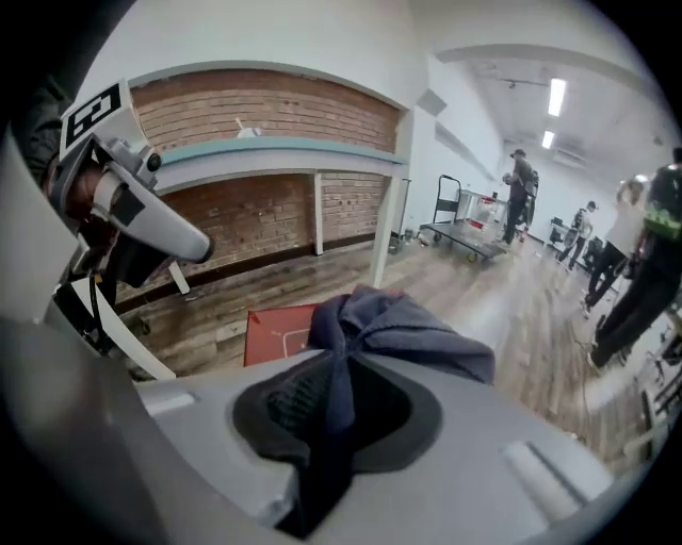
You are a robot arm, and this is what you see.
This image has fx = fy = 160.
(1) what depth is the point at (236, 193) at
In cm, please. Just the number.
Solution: 89.1
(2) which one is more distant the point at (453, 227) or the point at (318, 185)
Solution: point at (453, 227)
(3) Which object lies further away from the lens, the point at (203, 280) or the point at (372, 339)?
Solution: point at (203, 280)
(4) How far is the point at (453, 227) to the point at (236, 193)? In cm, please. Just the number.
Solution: 253.3
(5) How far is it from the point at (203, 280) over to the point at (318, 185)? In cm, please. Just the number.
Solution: 112.5
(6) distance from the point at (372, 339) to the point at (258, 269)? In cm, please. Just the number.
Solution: 131.2
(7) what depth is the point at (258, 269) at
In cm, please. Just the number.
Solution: 121.7
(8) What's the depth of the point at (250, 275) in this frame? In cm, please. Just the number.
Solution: 115.3
